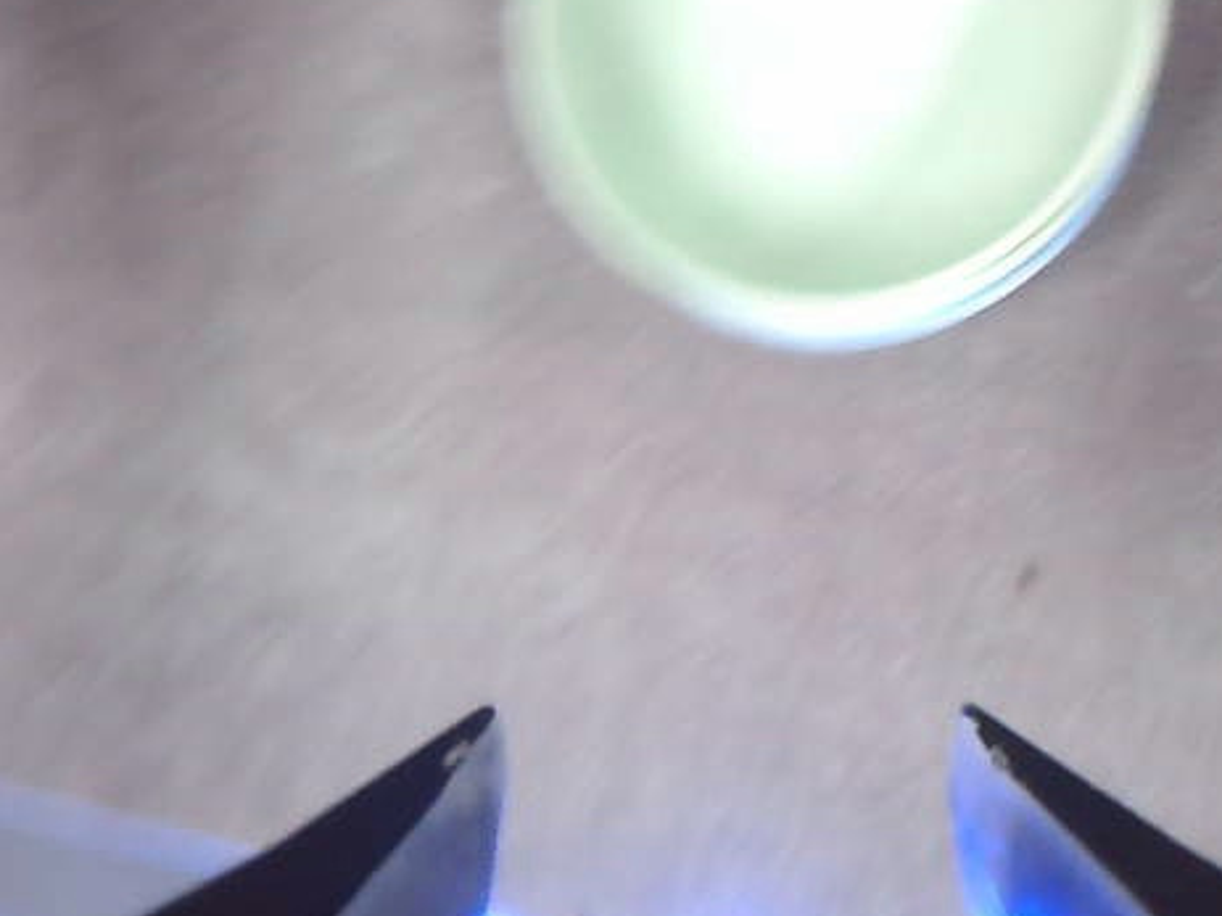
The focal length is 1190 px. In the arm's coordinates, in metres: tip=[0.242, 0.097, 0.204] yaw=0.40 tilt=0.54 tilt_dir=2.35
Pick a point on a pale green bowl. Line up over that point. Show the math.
Pale green bowl: pixel (824, 104)
Where the gripper would land: (878, 691)
Error right in the image ≈ -0.015 m
Error up in the image ≈ 0.163 m
Image right, in the arm's axes = (cos(yaw), sin(yaw)) = (cos(0.40), sin(0.40)) = (0.921, 0.389)
Image up, in the arm's axes = (-sin(yaw), cos(yaw)) = (-0.389, 0.921)
Move = error right × image right + error up × image up = -0.015 × (0.921, 0.389) + 0.163 × (-0.389, 0.921) = (-0.077, 0.144) m
Target = tip + move = (0.242, 0.097) + (-0.077, 0.144) = (0.165, 0.241) m
Length of the move = √((-0.077)² + 0.144²) = 0.163 m
Lined up to begin with (within 0.02 m)? 0.163 ≥ 0.02, so no
